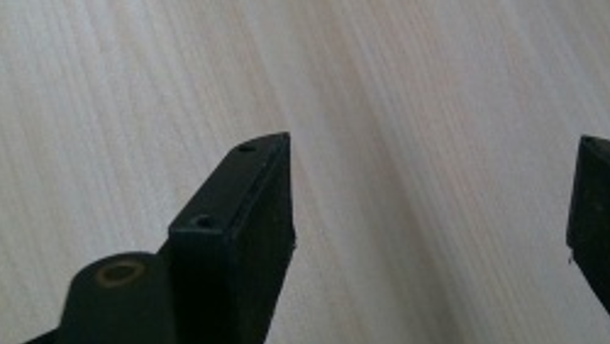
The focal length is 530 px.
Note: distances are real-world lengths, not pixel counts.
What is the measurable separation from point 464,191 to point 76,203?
0.124 meters

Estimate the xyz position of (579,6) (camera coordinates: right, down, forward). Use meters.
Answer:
(0.093, -0.056, 0.165)

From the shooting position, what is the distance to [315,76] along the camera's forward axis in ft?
0.569

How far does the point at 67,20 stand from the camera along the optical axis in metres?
0.182

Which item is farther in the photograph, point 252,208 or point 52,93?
point 52,93

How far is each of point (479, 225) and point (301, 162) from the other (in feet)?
0.200

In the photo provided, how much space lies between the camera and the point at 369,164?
17.1 cm

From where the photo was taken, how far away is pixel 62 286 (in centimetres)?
18.0

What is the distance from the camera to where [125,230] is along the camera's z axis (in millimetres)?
179

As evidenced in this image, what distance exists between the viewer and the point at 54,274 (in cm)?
18.0

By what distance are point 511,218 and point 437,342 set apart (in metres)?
0.046

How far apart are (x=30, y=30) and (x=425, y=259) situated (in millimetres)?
148

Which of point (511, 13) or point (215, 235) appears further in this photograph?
point (511, 13)

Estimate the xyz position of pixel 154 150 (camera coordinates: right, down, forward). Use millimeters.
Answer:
(-47, -7, 178)

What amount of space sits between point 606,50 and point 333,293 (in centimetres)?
12.1

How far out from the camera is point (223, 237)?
0.238ft

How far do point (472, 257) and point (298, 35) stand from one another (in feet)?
0.300

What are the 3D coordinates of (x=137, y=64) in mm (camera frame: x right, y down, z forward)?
(-54, -35, 180)

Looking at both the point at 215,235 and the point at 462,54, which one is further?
the point at 462,54

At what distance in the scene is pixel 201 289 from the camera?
7.5 cm

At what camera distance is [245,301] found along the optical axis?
3.11 inches
